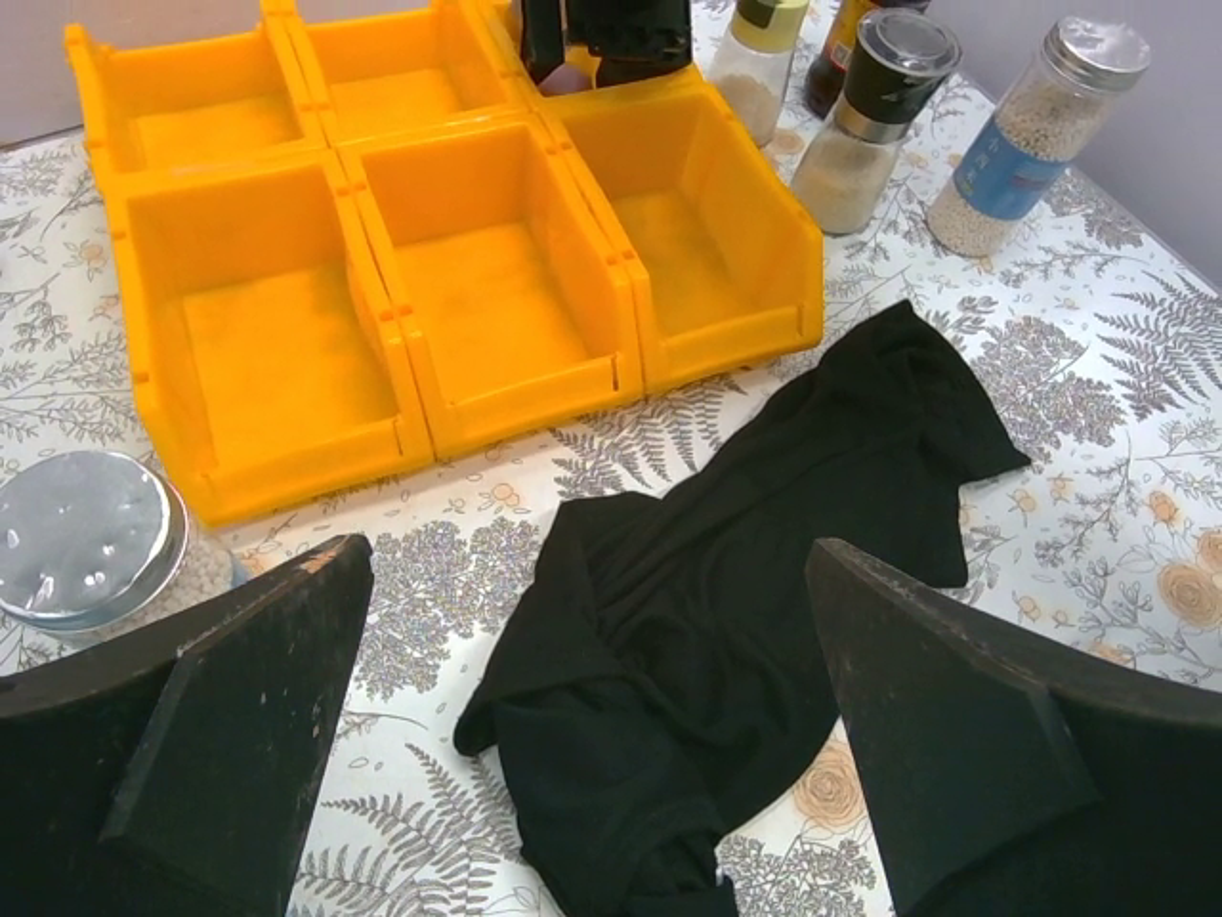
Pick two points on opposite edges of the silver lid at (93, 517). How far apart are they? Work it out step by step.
Actual span ≈ 5.6 cm
Endpoints: (93, 451), (93, 627)
Apparent span = 627 - 451 = 176 px
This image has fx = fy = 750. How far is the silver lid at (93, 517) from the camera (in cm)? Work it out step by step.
Distance = focal length * actual span / apparent span = 750 * 5.6 / 176 = 23.9 cm
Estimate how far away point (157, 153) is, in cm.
49.4
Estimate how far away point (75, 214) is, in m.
0.47
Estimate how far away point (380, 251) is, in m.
0.38
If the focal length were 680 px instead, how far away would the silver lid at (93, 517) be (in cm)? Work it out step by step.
Distance = focal length * actual span / apparent span = 680 * 5.6 / 176 = 21.6 cm
